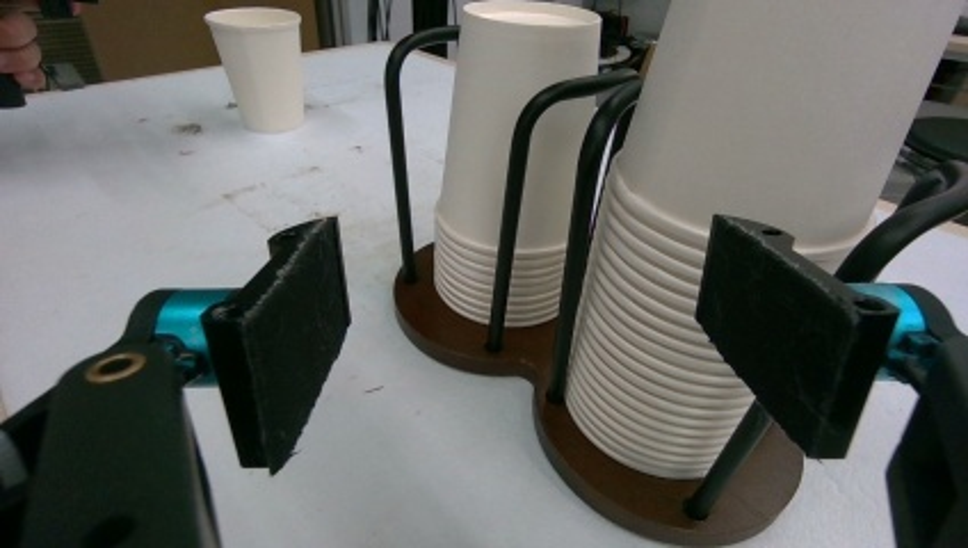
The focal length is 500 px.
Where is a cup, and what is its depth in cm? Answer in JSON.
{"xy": [254, 30], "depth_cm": 39.3}
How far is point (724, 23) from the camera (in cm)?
11.2
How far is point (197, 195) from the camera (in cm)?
34.8
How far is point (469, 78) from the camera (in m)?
0.190
